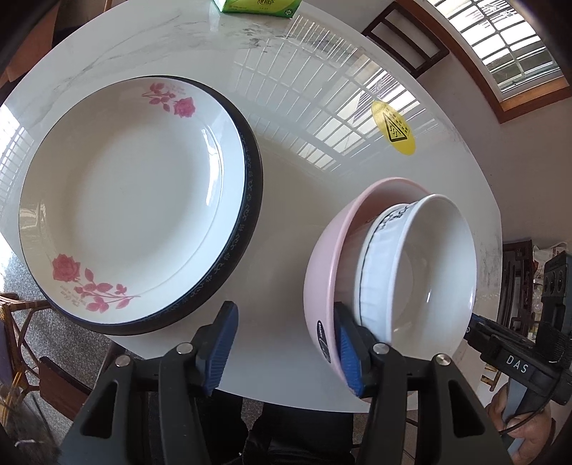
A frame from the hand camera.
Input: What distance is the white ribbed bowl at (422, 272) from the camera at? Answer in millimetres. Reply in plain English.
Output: From where the picture was taken, the white ribbed bowl at (422, 272) is about 155 millimetres away.
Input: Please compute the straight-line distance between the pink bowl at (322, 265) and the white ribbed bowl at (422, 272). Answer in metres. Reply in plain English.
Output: The distance from the pink bowl at (322, 265) to the white ribbed bowl at (422, 272) is 0.108 metres.
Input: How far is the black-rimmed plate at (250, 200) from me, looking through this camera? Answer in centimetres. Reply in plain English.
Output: The black-rimmed plate at (250, 200) has a depth from the camera of 13.0 centimetres.
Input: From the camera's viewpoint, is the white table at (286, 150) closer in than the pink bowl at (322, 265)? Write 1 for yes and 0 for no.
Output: 0
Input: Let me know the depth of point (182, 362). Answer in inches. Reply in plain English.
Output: From where the picture was taken, point (182, 362) is about 2.6 inches away.
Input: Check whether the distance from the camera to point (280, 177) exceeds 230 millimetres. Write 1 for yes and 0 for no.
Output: 0
